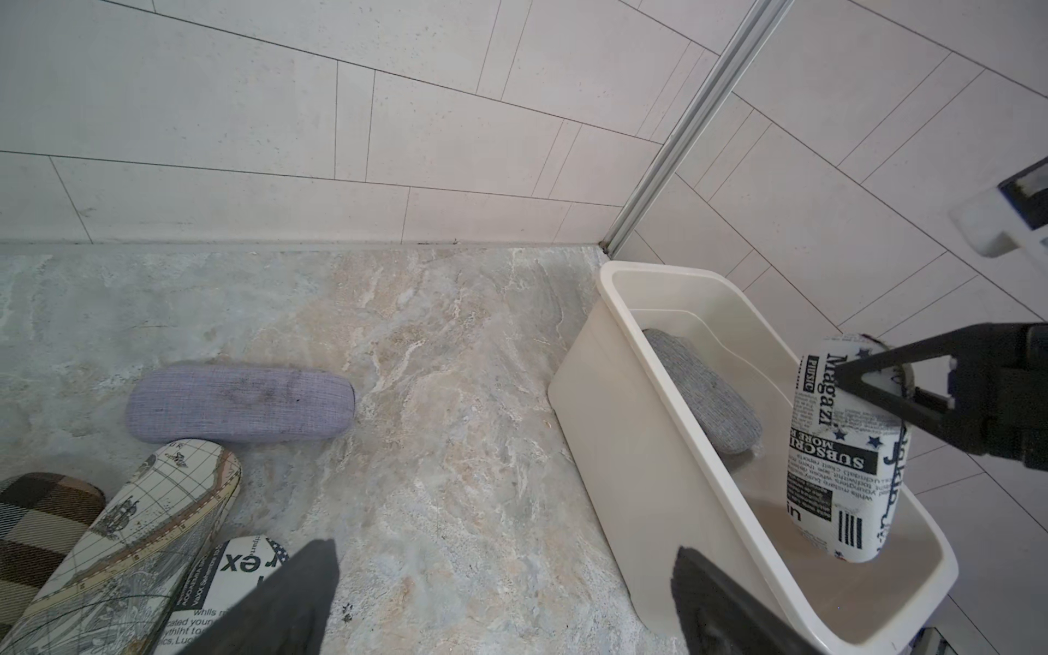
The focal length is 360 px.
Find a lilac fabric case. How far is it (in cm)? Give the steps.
Pixel: (242, 410)
Edge pixels: (240, 363), (240, 442)
Apparent size = 442 - 363 = 79 px
Real size ≈ 6.3 cm
Depth = focal length * real size / apparent size = 360 * 6.3 / 79 = 28.7 cm
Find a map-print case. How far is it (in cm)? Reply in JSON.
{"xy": [141, 539], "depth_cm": 22.5}
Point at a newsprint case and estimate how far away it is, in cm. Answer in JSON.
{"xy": [839, 471], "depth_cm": 27.6}
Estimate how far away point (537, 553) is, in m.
0.343
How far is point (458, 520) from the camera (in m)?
0.334
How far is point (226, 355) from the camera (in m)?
0.345
